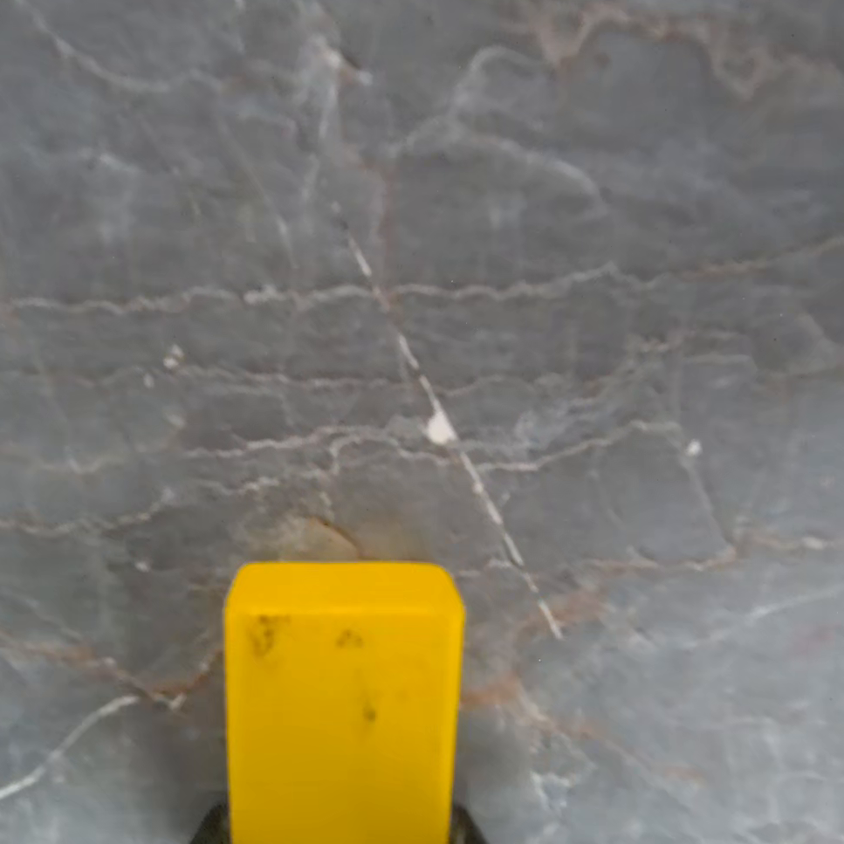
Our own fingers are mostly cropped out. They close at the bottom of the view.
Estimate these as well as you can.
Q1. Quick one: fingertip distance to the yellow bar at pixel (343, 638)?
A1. About 4.3 centimeters.

